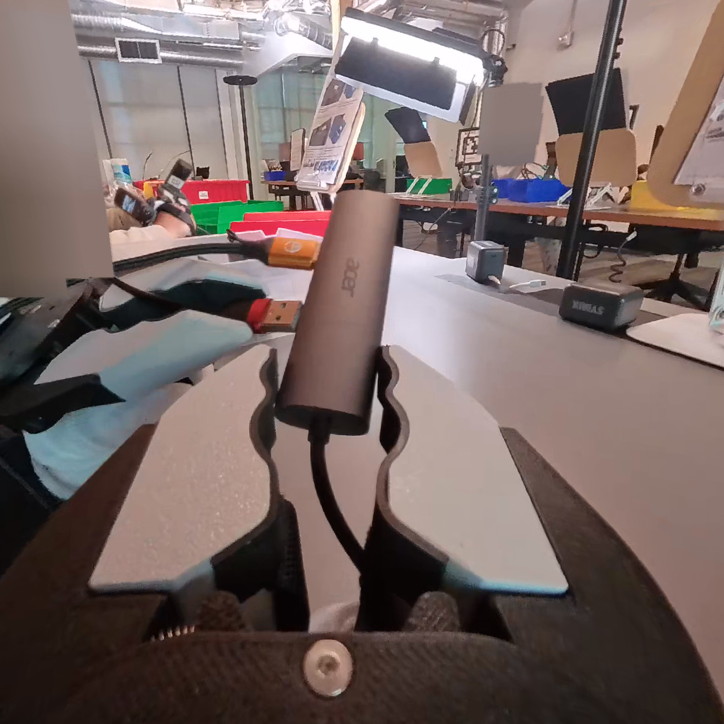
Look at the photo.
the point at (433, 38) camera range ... 782 millimeters.
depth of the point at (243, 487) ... 76 millimeters.
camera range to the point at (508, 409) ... 377 millimeters.
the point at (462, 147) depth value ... 3878 millimeters.
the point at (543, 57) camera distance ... 5071 millimeters.
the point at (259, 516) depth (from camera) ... 71 millimeters.
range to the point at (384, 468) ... 84 millimeters.
